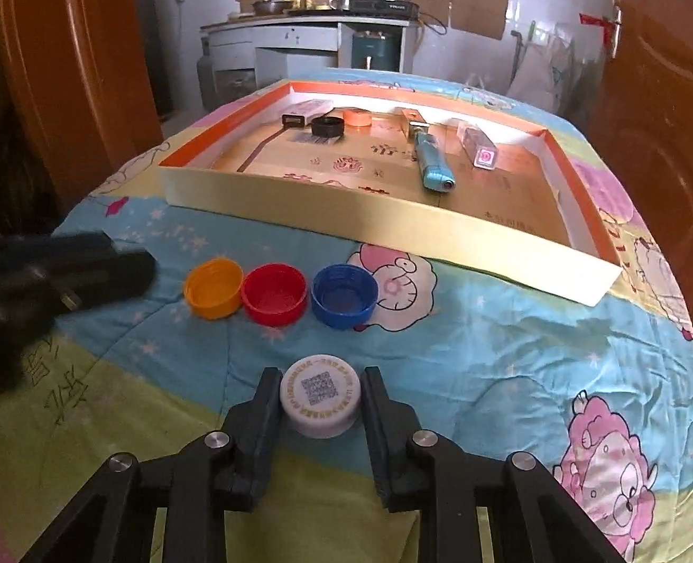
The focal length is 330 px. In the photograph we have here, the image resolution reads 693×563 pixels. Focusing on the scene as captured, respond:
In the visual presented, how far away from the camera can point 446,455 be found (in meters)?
0.069

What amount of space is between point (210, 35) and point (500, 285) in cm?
213.5

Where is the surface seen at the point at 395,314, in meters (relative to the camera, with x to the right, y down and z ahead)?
(0.023, 0.015, 0.151)

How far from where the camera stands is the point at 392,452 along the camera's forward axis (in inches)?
2.93

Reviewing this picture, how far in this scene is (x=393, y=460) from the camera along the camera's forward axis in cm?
7.2

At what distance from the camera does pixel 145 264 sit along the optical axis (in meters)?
0.100

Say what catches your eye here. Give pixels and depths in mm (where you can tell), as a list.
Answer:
- white bottle cap [320,395]: 109 mm
- orange cap [357,118]: 297 mm
- shallow cardboard tray [382,213]: 165 mm
- quilted table cover [514,365]: 132 mm
- clear lighter [477,145]
- blue lighter [432,163]: 216 mm

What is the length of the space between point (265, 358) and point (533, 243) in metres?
0.140

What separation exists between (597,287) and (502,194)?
10.6 cm

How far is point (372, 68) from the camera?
147.7 cm

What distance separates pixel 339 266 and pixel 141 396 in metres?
0.109

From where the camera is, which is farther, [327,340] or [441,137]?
[441,137]

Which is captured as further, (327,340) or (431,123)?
(431,123)

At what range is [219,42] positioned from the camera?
144.5cm

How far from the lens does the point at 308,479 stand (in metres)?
0.100

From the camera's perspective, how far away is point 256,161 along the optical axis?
240 mm

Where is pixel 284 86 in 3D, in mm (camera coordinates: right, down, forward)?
(-67, -224, 322)

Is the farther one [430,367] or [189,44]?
[189,44]
